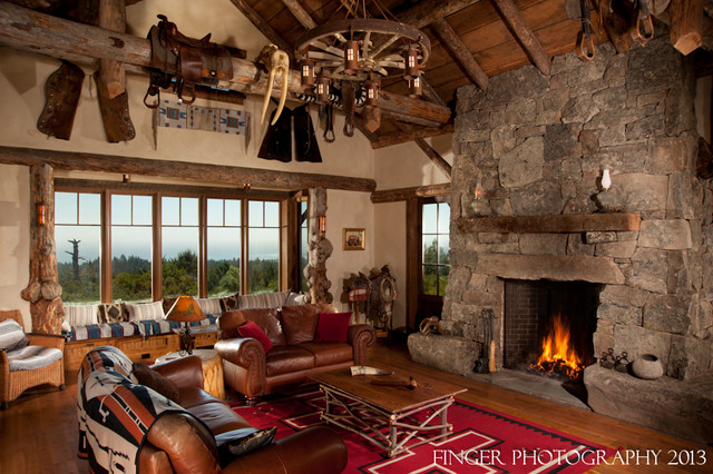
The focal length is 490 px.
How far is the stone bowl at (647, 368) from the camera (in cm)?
442.6
